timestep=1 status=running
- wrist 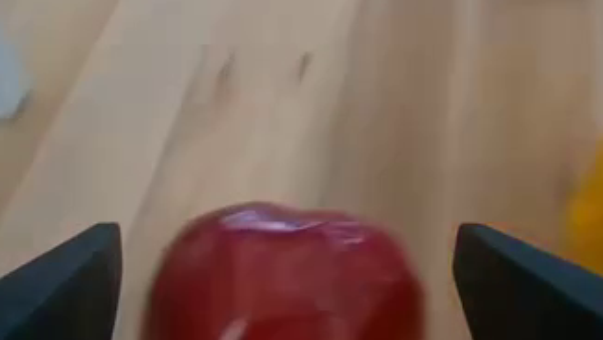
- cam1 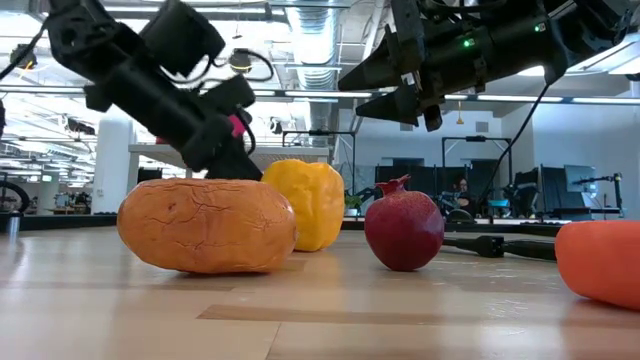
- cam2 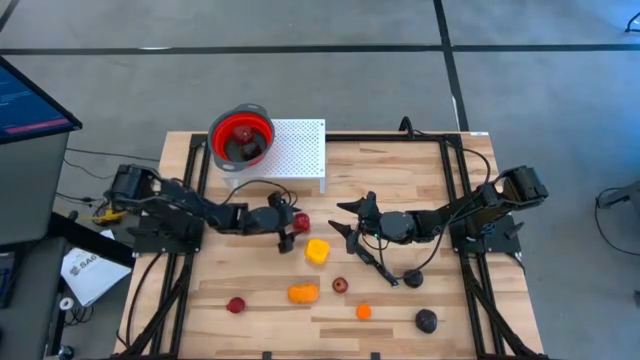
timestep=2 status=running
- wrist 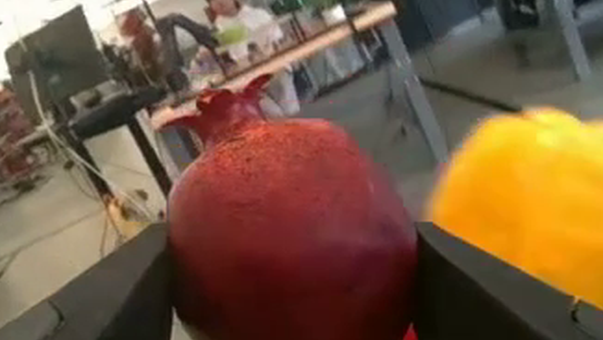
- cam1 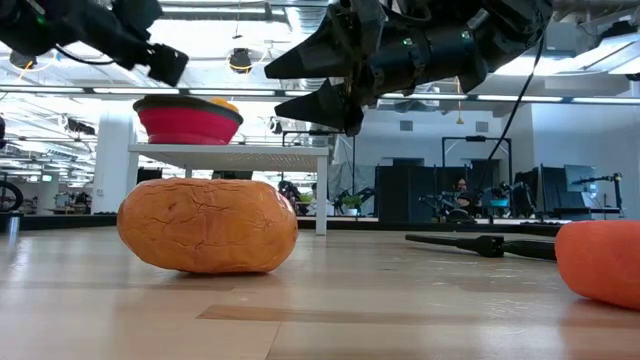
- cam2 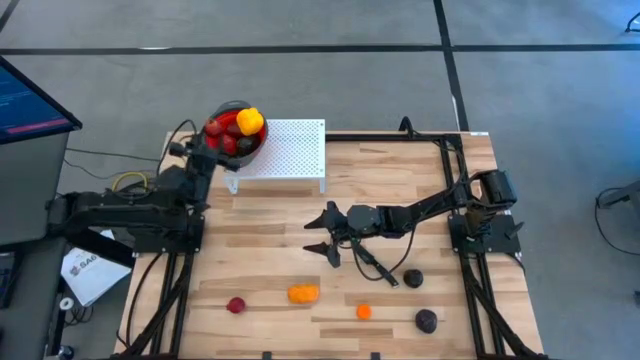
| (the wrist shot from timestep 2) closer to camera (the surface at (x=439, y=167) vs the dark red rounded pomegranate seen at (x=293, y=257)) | the dark red rounded pomegranate seen at (x=293, y=257) |
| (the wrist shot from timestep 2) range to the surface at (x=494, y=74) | 391cm |
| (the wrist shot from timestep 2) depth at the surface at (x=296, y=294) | 9cm |
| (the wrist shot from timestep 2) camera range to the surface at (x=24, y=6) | 411cm |
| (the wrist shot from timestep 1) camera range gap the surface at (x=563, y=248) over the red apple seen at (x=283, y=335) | 7cm |
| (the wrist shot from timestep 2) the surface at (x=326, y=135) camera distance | 10cm |
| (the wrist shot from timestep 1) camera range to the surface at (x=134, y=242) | 18cm |
